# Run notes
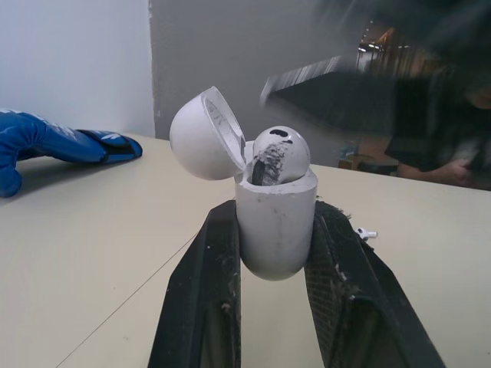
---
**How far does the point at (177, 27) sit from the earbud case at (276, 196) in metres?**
0.872

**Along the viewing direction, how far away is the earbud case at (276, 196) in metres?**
0.067

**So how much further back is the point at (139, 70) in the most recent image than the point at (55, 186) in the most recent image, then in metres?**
0.370

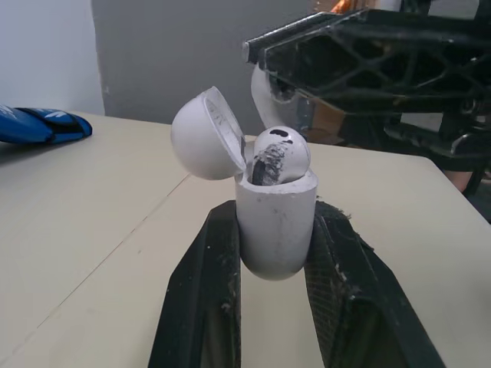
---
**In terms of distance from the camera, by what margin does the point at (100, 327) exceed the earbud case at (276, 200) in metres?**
0.140

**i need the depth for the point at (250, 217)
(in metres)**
0.072

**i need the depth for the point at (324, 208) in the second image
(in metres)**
0.080

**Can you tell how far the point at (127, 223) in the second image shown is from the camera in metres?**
0.323

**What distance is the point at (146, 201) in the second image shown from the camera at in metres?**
0.368

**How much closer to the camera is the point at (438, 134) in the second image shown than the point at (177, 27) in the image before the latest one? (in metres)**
0.698

